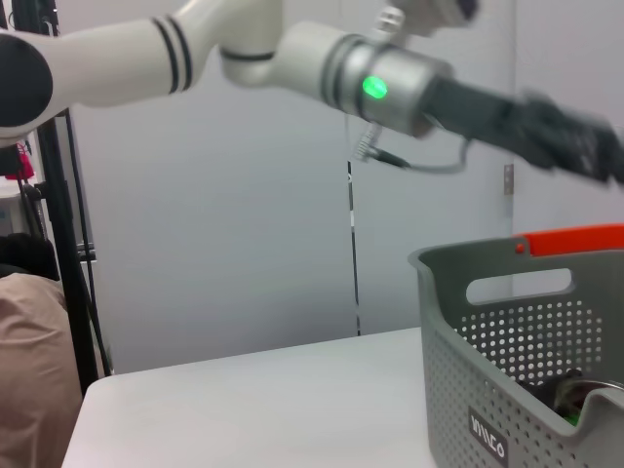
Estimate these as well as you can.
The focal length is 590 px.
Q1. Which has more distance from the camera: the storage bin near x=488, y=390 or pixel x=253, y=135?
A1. pixel x=253, y=135

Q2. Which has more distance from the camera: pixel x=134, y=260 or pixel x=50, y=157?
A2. pixel x=50, y=157

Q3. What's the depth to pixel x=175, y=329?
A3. 36.0 inches

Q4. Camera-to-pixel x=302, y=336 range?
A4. 37.4 inches

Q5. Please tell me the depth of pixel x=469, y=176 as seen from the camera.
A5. 35.3 inches

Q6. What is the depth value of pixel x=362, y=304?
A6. 37.5 inches

